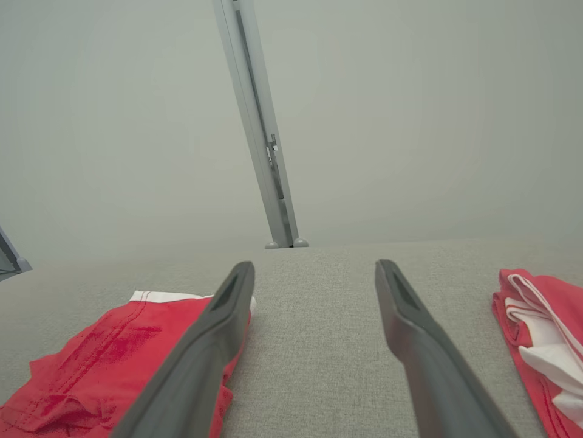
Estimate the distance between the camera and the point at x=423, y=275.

about 325 millimeters

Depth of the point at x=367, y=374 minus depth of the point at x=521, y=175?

about -361 millimeters

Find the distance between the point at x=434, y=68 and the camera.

about 569 millimeters

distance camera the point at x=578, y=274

about 267 millimeters

